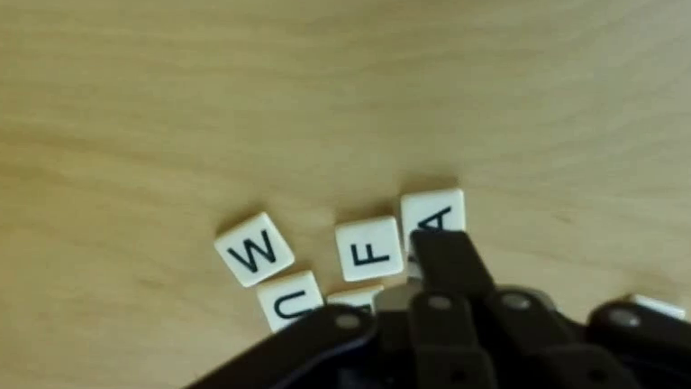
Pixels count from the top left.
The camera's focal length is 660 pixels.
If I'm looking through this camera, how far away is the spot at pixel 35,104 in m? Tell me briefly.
Approximately 0.182 m.

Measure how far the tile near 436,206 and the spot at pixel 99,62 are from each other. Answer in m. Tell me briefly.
Roughly 0.104 m.

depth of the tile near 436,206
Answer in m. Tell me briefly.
Estimated at 0.196 m.

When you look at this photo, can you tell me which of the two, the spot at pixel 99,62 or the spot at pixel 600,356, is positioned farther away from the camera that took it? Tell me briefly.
The spot at pixel 99,62, by depth.

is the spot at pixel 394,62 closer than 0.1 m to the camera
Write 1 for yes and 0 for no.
0

